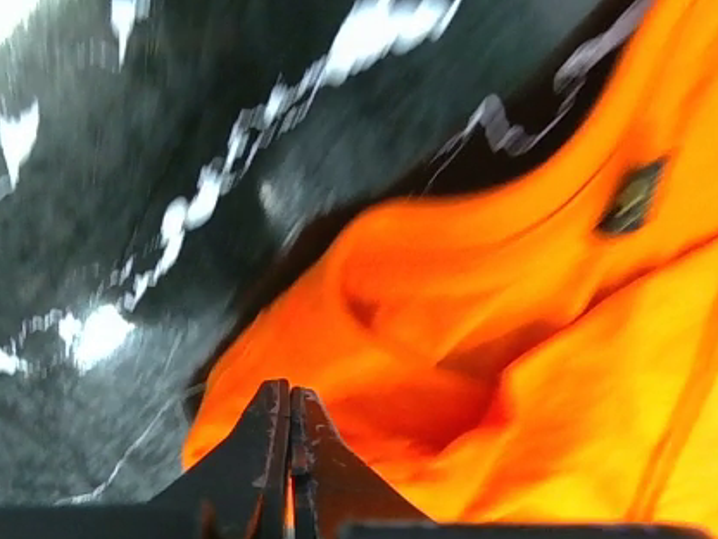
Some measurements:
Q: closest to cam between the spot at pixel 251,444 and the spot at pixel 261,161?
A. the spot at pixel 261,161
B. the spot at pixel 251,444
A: B
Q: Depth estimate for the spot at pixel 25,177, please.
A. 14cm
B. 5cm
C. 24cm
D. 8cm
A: A
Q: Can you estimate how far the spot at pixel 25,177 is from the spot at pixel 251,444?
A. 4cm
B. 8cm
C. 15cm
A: B
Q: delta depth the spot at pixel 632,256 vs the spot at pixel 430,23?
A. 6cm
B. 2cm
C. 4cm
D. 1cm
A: C
